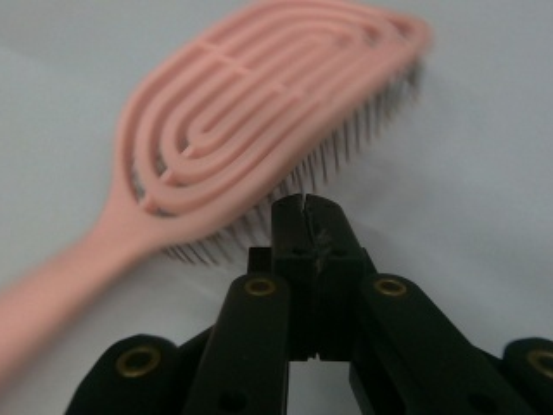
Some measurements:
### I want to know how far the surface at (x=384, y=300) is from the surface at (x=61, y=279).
11 cm

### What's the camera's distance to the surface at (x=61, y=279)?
13 cm

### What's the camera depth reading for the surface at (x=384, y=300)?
7 cm

